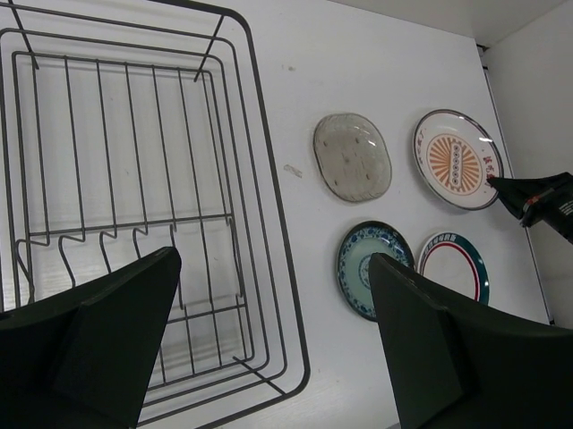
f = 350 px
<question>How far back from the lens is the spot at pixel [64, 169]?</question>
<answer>14.7 in</answer>
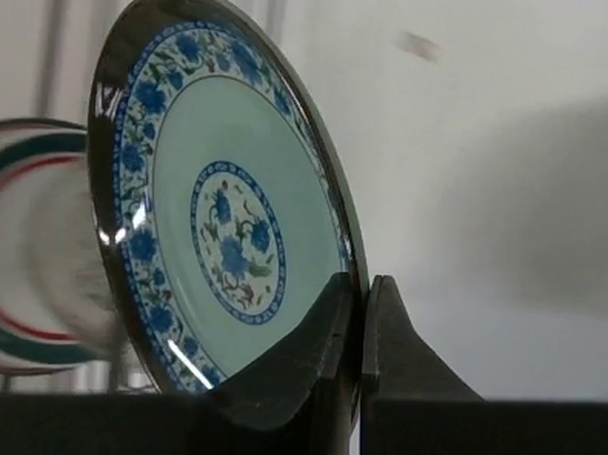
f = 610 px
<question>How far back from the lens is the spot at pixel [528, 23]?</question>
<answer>10.3 in</answer>
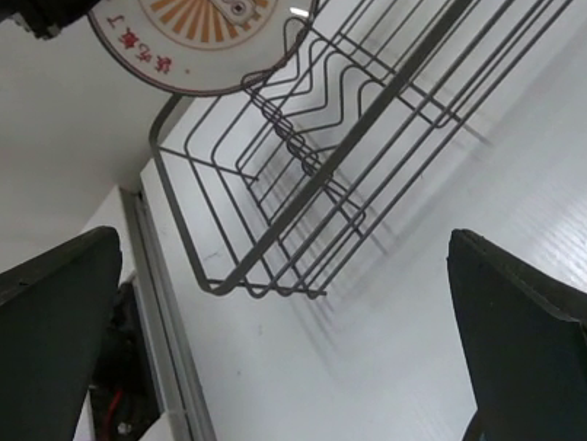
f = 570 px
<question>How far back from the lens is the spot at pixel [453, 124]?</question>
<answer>16.8 in</answer>
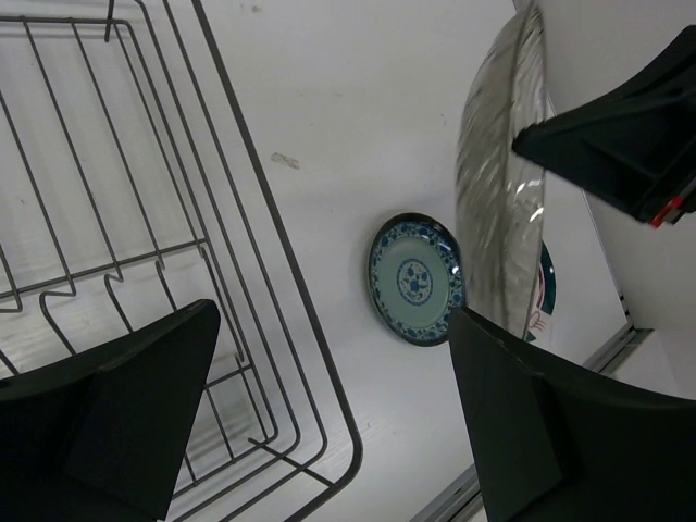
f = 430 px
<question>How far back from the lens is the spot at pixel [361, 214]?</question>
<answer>18.4 in</answer>
